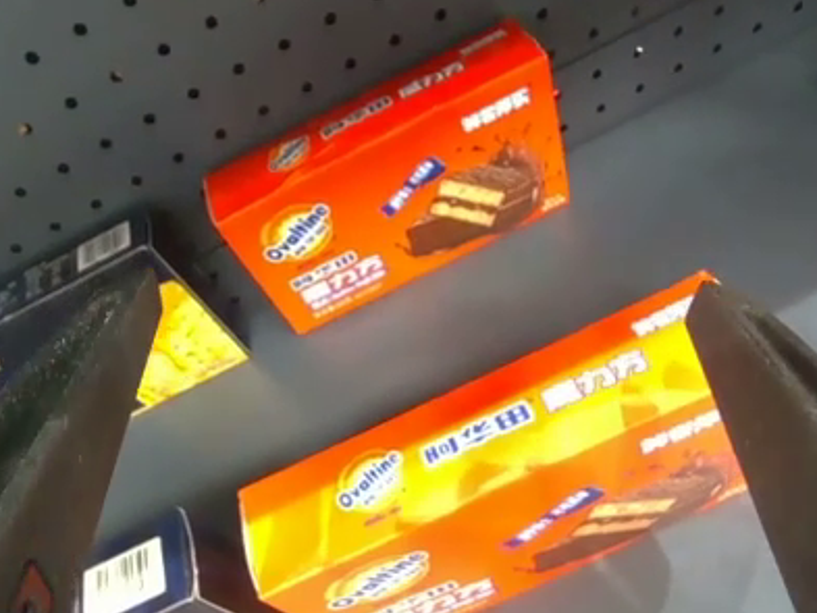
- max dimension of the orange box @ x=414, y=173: 172mm
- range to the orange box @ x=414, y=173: 340mm
